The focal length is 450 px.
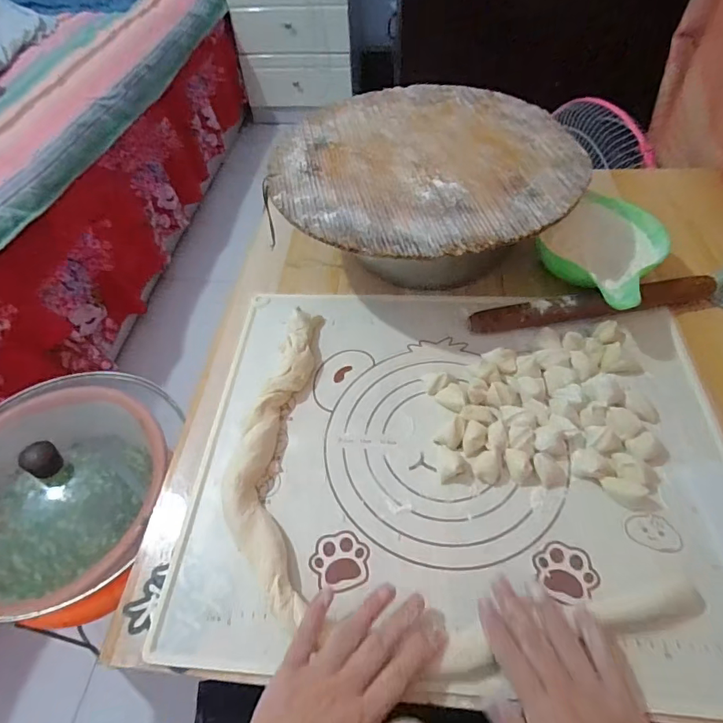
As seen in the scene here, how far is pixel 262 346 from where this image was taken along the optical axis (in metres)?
0.540

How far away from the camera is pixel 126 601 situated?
15.29 inches

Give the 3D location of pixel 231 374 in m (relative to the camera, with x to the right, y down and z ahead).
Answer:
(-0.148, 0.015, 0.517)

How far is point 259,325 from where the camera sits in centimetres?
56.2

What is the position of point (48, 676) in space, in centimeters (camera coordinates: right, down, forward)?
(-54.9, 55.2, 79.7)

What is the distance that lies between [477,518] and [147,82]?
55.56 inches

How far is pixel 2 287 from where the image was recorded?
85.1 cm

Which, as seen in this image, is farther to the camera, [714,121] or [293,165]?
[714,121]

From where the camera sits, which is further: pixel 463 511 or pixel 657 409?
pixel 657 409

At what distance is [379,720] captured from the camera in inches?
11.62

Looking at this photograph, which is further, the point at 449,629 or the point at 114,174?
the point at 114,174

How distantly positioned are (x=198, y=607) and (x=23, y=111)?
1.197m

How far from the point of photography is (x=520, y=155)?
52.3 centimetres

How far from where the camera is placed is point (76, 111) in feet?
3.481

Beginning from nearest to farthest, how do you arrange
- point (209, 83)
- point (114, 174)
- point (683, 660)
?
point (683, 660) < point (114, 174) < point (209, 83)

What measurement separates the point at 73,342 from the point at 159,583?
0.793 m

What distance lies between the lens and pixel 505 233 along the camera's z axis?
0.440m

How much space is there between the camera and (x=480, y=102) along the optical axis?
615mm

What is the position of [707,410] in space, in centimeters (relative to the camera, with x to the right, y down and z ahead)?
(35.0, 5.0, 46.0)

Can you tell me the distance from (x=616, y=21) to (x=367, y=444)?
3.175ft

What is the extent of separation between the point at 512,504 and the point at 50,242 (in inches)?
40.30

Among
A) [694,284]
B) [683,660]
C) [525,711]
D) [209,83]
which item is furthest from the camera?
[209,83]

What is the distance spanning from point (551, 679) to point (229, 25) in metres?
2.087
